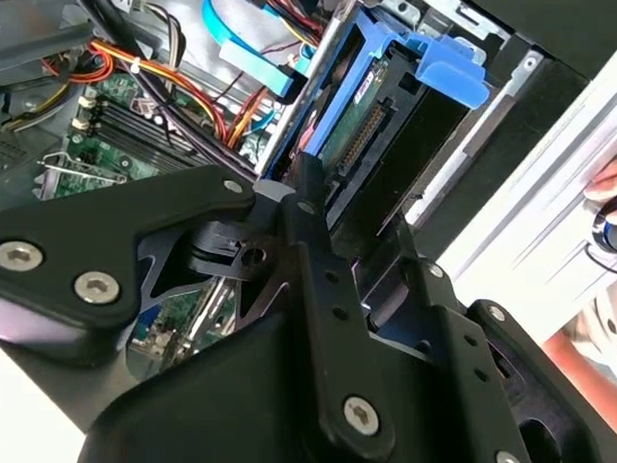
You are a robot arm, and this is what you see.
How far away from the viewer does the disk at (368, 130) sit (centimetres)? Use a full sentence. Answer: The disk at (368, 130) is at a depth of 13.7 cm.
Is the distance from the camera to pixel (0, 173) greater than the distance to pixel (519, 264)? True or false? Answer: false
Can you tell me whether pixel (486, 156) or pixel (597, 430) is closer to the camera? Use a full sentence. Answer: Out of pixel (486, 156) and pixel (597, 430), closest to the camera is pixel (597, 430).
Any idea how far the disk at (368, 130) is from pixel (519, 264) (centimetres)? Use a full sentence. Answer: The vector from the disk at (368, 130) to pixel (519, 264) has a length of 36.0 cm.
Distance, pixel (486, 156) to pixel (597, 430) (centimetres)? Use a full sentence. Answer: Pixel (486, 156) and pixel (597, 430) are 13.8 cm apart.
